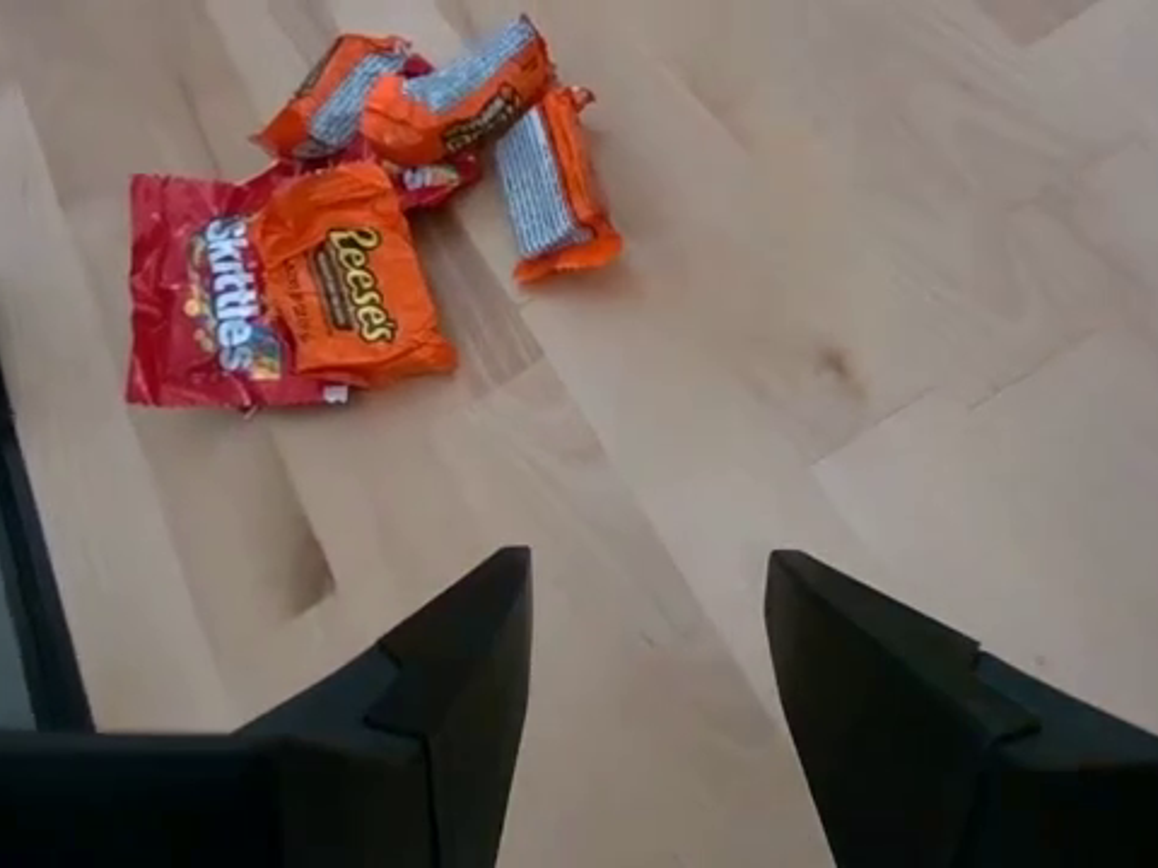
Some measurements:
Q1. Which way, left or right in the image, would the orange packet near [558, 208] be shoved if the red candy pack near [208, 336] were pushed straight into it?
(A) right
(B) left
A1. (A)

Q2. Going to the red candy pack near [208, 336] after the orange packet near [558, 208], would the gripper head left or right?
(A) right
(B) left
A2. (B)

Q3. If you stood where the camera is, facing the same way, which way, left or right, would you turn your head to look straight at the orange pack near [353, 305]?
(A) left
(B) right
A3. (A)

